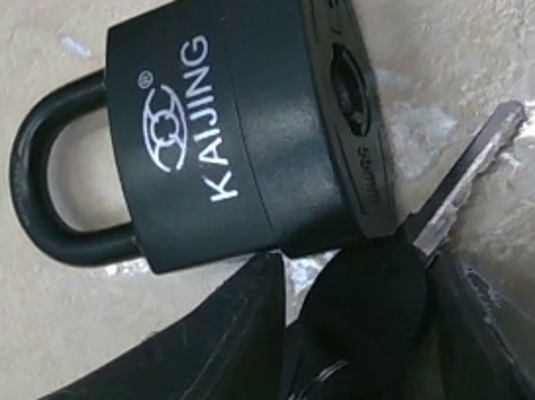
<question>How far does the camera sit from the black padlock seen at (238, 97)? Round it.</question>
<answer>14 centimetres.</answer>
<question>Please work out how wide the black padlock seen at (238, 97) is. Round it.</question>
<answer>5 centimetres.</answer>
